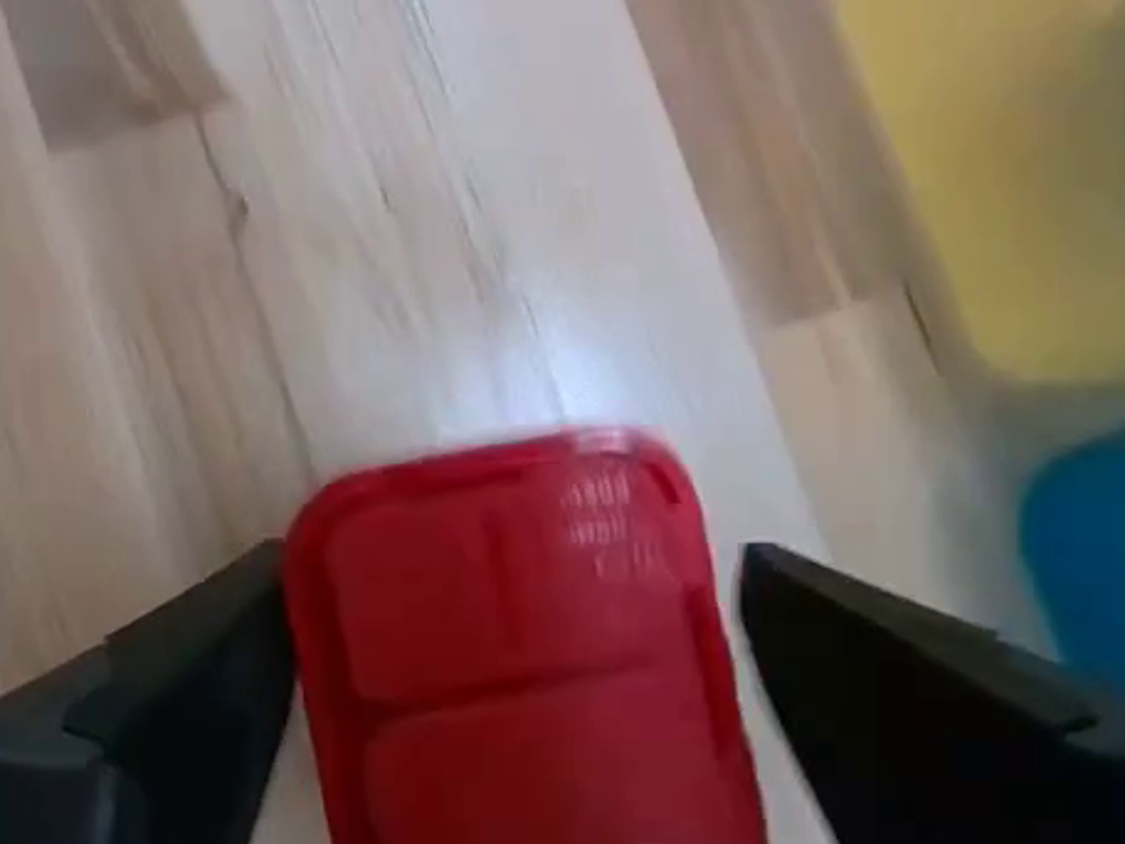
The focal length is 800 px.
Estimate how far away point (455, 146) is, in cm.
18.3
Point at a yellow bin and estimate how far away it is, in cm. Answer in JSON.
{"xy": [1037, 99], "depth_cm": 17.9}
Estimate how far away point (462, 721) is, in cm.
8.5
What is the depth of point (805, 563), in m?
0.097
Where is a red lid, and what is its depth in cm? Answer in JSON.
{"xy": [516, 665], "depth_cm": 8.5}
